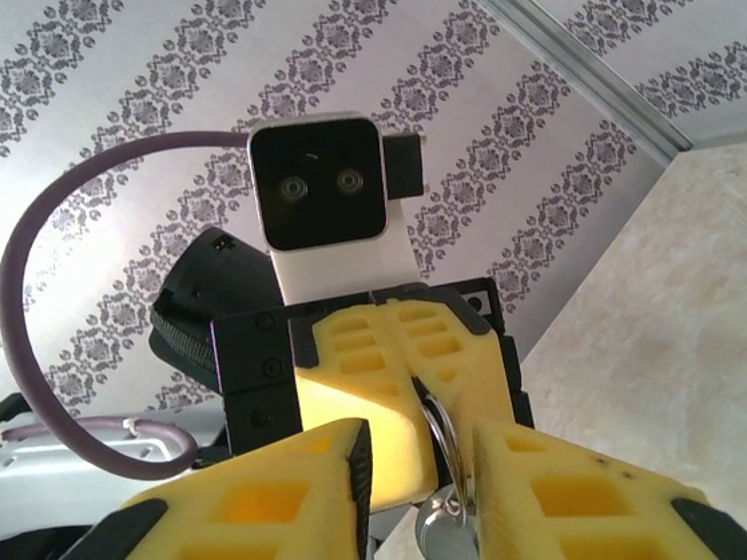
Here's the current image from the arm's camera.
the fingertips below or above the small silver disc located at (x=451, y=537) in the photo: above
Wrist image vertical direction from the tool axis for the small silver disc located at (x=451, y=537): down
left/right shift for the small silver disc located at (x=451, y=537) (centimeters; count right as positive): 0.6
